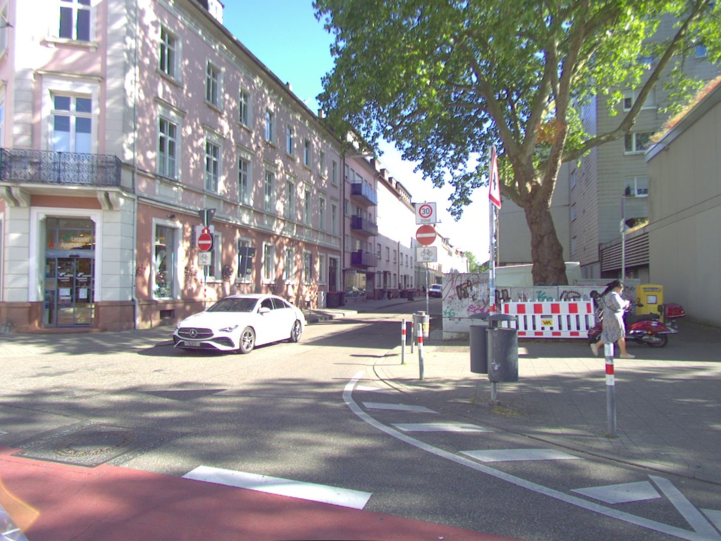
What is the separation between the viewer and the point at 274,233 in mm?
23503

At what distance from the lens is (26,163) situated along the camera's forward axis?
12.3 metres

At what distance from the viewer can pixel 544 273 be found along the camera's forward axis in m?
20.0

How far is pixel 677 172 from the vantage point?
17516 millimetres

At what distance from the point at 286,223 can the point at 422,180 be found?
9544mm

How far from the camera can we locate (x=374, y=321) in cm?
2282

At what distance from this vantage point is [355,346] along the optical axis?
12506mm

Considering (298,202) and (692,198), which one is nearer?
(692,198)

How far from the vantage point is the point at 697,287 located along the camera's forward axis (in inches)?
626

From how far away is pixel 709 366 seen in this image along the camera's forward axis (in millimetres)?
8128

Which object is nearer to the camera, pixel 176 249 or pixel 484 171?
pixel 176 249

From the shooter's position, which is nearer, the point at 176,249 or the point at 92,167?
the point at 92,167

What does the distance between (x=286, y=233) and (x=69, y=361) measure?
16486 mm

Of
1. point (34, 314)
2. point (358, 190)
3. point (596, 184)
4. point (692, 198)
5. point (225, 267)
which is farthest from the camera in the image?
point (358, 190)

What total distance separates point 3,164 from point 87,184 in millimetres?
2143

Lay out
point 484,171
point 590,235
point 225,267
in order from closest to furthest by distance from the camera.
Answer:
point 225,267 < point 484,171 < point 590,235

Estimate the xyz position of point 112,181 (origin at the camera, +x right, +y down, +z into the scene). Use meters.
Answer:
(-7.79, -2.72, 13.59)

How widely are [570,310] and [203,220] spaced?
13522 mm

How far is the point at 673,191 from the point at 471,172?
40.0 feet

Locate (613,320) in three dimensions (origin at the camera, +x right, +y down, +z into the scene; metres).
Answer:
(5.00, 0.96, 9.30)

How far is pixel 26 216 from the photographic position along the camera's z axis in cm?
1286

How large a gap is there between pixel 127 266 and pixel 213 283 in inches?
183

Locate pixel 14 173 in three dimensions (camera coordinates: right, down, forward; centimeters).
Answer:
(-1015, -277, 1254)
